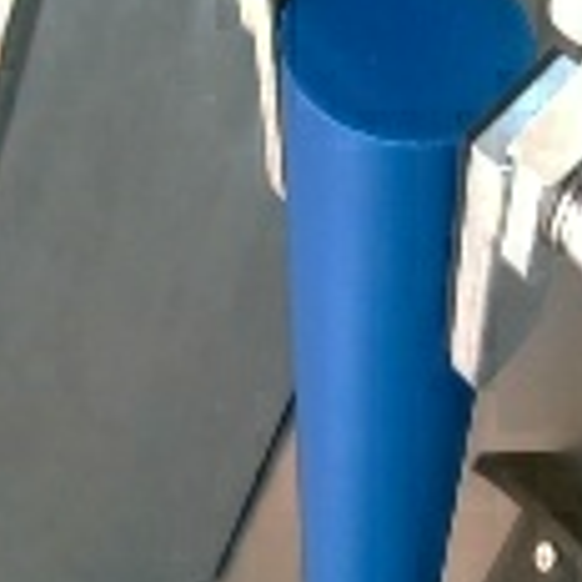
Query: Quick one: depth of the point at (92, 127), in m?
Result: 0.465 m
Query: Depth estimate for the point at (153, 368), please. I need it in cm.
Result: 49.8 cm
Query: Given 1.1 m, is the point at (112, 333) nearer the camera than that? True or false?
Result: true
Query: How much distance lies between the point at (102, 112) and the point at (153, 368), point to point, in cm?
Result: 11.9 cm
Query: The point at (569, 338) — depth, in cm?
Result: 37.1 cm
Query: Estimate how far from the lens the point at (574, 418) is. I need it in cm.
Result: 36.5 cm
